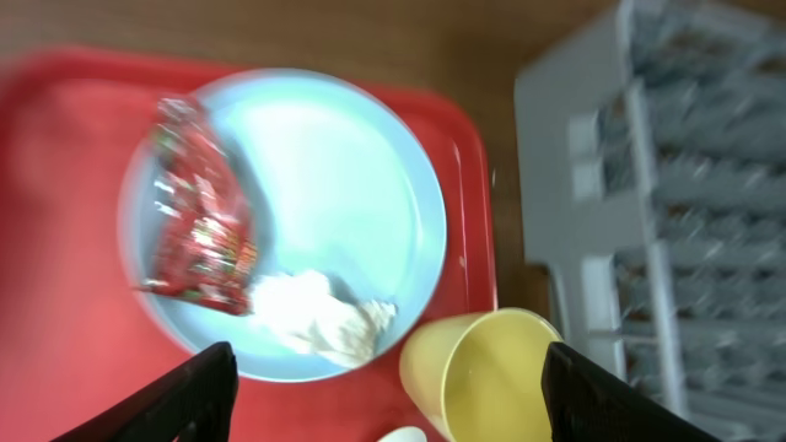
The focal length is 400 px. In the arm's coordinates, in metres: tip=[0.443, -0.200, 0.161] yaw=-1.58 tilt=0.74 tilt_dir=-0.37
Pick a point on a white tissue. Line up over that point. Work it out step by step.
White tissue: pixel (326, 327)
Where the gripper would land: (317, 335)
Offset right in the image ~ 0.005 m
Offset up in the image ~ 0.005 m
Image right, in the arm's axes = (cos(yaw), sin(yaw)) = (cos(-1.58), sin(-1.58)) = (-0.009, -1.000)
Image up, in the arm's axes = (-sin(yaw), cos(yaw)) = (1.000, -0.009)
Move = offset right * image right + offset up * image up = 0.005 * (-0.009, -1.000) + 0.005 * (1.000, -0.009) = (0.005, -0.005) m
Goal = tip + move = (0.443, -0.200) + (0.005, -0.005) = (0.448, -0.205) m
Distance to move = sqrt(0.005**2 + (-0.005)**2) = 0.007 m
Already lined up (within 0.02 m)? 0.007 < 0.02, so yes
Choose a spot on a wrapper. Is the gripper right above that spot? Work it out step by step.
Wrapper: pixel (205, 249)
Where the gripper would land: (317, 335)
Offset right in the image ~ -0.061 m
Offset up in the image ~ 0.045 m
Image right, in the arm's axes = (cos(yaw), sin(yaw)) = (cos(-1.58), sin(-1.58)) = (-0.009, -1.000)
Image up, in the arm's axes = (-sin(yaw), cos(yaw)) = (1.000, -0.009)
Move = offset right * image right + offset up * image up = -0.061 * (-0.009, -1.000) + 0.045 * (1.000, -0.009) = (0.046, 0.061) m
Goal = tip + move = (0.443, -0.200) + (0.046, 0.061) = (0.489, -0.139) m
Distance to move = sqrt(0.046**2 + 0.061**2) = 0.076 m
Lined up (within 0.02 m)? 0.076 >= 0.02, so no
